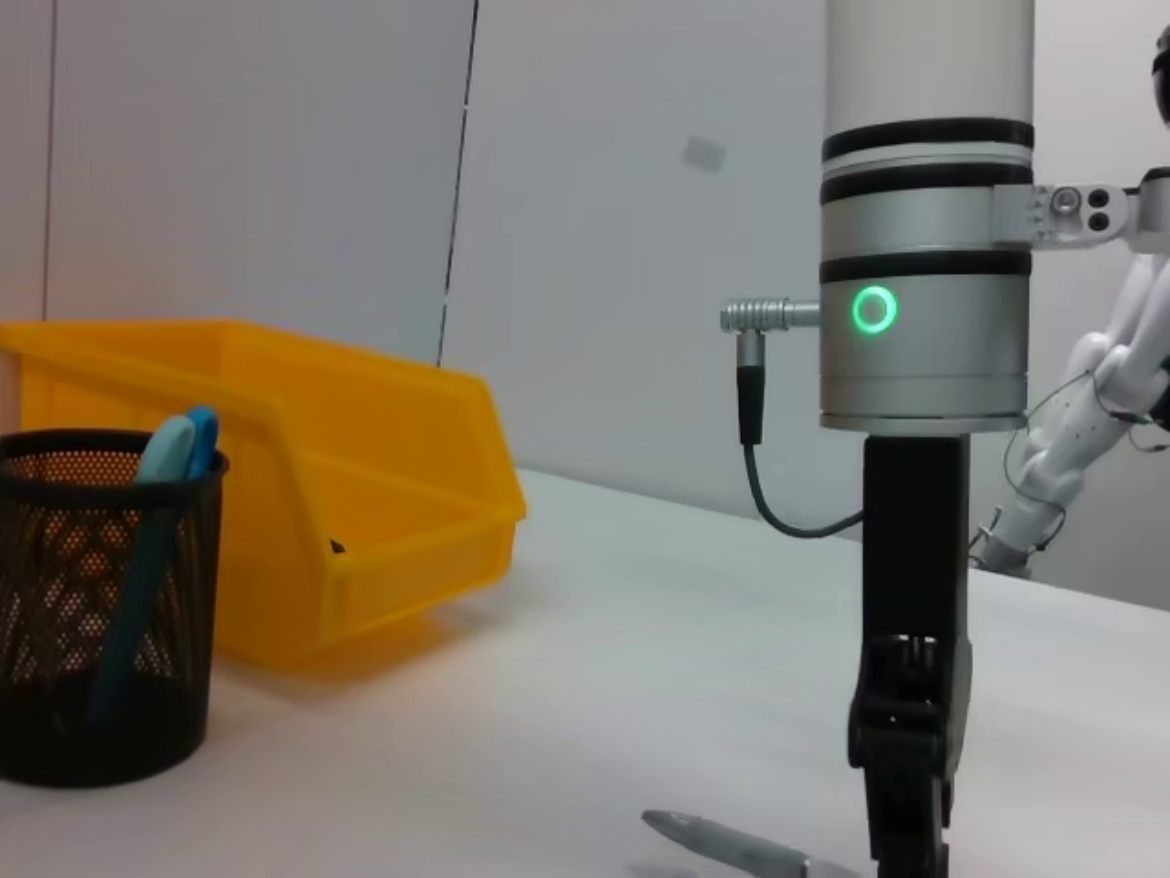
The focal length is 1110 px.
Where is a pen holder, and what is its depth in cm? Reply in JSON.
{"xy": [101, 624], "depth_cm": 36.5}
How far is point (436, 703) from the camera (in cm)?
47.0
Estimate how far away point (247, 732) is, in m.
0.42
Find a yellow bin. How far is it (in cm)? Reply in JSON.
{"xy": [350, 496], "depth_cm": 59.1}
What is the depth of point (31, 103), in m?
0.52
